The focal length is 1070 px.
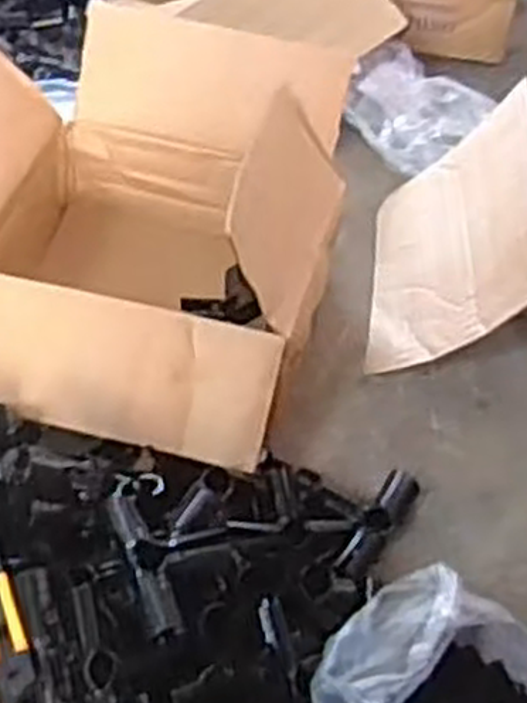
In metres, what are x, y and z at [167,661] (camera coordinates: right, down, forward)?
(-0.074, 0.238, 0.839)

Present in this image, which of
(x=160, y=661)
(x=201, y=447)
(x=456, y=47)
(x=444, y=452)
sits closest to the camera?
(x=160, y=661)

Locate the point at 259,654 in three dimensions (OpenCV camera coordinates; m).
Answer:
(-0.003, 0.234, 0.846)

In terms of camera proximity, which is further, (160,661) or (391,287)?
(391,287)

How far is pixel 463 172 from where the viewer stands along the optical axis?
1.271 m

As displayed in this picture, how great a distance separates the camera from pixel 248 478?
1.036m

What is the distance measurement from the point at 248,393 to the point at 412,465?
0.208 m

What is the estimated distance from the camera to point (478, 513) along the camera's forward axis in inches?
42.76

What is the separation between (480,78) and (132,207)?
66.4 cm

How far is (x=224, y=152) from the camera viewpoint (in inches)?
49.13

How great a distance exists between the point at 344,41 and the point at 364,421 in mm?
601

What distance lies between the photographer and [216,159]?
1253 millimetres

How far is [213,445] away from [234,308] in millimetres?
264

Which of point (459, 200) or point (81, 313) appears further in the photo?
point (459, 200)

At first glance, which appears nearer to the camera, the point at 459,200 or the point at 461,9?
the point at 459,200

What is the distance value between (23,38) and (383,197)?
62.3 cm

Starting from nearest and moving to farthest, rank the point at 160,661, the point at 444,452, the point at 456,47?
the point at 160,661, the point at 444,452, the point at 456,47

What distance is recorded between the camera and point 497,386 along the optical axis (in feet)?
3.917

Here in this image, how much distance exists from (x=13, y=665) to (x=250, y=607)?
18.7 cm

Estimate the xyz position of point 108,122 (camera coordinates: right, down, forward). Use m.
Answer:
(-0.182, -0.268, 1.237)

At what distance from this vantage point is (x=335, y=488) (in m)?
1.058

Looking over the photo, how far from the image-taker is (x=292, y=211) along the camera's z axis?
1102 mm

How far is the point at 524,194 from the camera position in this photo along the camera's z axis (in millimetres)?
1142
